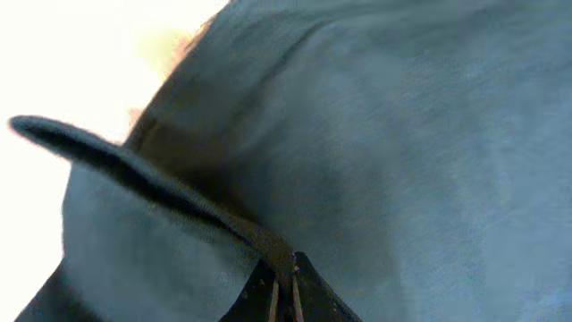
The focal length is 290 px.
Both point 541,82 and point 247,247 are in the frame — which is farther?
point 541,82

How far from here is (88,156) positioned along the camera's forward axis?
0.451 feet

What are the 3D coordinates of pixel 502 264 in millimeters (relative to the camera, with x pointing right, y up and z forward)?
(128, -61, 170)

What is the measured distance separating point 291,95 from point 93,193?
0.108 meters

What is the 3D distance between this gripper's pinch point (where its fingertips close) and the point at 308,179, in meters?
0.061

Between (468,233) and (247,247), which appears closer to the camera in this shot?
(247,247)

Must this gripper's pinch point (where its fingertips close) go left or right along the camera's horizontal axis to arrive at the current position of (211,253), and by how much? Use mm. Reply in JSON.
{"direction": "left", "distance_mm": 35}

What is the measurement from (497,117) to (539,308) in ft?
0.408

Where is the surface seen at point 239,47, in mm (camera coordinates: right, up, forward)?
(-23, 55, 139)

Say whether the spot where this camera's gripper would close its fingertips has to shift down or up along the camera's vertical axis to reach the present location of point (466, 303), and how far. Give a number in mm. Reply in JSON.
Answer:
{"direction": "down", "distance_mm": 49}

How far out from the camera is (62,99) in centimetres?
13.2

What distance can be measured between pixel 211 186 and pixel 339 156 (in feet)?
0.219

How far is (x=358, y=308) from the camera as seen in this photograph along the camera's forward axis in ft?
0.494

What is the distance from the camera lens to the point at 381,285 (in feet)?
0.503

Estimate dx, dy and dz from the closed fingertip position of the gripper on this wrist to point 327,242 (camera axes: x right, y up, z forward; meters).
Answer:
(0.022, -0.008, 0.056)

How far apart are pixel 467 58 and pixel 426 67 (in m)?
0.023

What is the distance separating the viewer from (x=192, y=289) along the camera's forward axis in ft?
0.460

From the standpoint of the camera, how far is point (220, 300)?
0.139 meters

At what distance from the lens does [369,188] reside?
151mm

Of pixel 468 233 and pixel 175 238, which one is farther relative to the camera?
pixel 468 233

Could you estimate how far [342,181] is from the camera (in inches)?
5.90

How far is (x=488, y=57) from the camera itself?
15.2 cm

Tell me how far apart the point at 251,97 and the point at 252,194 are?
0.159ft

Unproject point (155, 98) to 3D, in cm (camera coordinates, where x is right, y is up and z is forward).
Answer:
(-6.3, 3.0, 13.8)

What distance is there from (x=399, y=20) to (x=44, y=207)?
0.653ft
